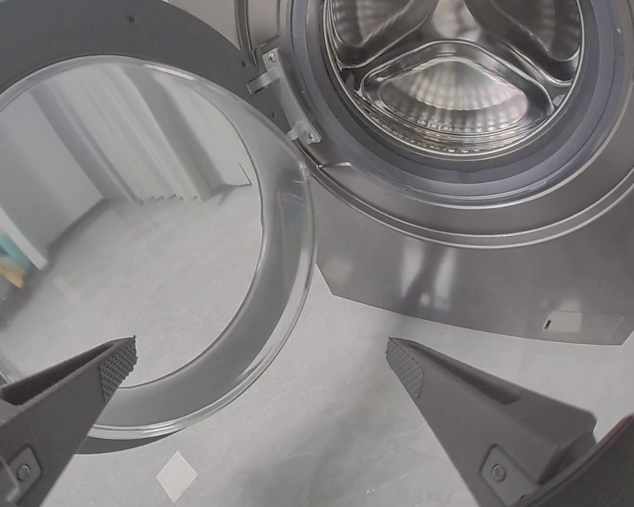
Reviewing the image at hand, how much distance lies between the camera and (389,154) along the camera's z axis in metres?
0.335

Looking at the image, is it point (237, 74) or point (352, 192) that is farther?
point (352, 192)

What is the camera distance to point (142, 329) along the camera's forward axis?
809mm

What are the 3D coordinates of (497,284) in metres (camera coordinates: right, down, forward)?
(0.253, 0.051, 0.360)

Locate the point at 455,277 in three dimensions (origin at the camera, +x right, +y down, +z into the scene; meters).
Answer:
(0.202, 0.038, 0.389)

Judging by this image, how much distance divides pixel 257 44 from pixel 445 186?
0.276m

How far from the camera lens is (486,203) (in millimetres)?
274

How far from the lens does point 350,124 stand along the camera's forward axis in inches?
12.73

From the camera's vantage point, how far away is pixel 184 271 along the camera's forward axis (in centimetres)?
96.9

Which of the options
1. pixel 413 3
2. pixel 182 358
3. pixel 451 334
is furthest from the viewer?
pixel 182 358

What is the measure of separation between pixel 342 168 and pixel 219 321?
0.591 meters

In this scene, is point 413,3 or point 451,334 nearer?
point 413,3

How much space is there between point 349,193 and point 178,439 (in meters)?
0.623

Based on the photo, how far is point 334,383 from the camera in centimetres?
51.8

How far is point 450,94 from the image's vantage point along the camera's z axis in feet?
1.419

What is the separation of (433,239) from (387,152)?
12.6cm

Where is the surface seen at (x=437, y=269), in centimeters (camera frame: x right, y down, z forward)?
(17.7, 2.7, 39.9)

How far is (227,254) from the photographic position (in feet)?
3.181

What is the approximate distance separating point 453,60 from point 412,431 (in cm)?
62.4

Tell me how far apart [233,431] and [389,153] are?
579 millimetres

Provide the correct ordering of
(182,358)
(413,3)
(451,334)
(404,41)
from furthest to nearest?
(182,358)
(451,334)
(404,41)
(413,3)

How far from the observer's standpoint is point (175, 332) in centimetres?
76.7

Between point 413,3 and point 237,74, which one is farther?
point 413,3
